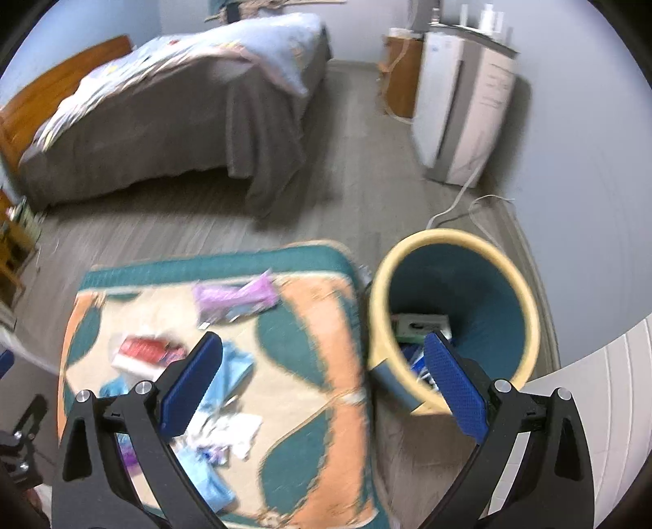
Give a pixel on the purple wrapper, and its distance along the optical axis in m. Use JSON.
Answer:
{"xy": [232, 299], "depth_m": 0.295}

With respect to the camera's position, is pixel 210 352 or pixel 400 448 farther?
pixel 400 448

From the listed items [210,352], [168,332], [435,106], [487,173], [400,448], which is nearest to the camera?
[210,352]

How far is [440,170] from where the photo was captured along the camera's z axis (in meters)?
0.816

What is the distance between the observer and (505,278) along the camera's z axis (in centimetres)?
31.5

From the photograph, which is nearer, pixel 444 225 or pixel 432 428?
pixel 432 428

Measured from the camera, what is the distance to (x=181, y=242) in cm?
68.9

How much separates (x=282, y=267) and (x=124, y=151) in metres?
0.811

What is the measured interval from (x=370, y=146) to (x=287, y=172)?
0.451 m

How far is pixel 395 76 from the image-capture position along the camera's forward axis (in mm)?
1026

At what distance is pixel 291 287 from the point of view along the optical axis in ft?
1.061

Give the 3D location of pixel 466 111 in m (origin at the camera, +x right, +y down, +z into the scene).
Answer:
(0.469, -0.503, 0.600)

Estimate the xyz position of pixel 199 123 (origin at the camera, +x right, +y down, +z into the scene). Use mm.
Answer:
(-334, -389, 540)

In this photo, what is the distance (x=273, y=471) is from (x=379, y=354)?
0.177 m

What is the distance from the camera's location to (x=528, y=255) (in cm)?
56.8

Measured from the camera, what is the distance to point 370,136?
3.453 ft

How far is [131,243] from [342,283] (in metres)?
0.787

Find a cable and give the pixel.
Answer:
(455, 203)

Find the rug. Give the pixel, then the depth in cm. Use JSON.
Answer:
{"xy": [326, 318], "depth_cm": 30.2}

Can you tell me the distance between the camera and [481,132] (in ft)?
2.108
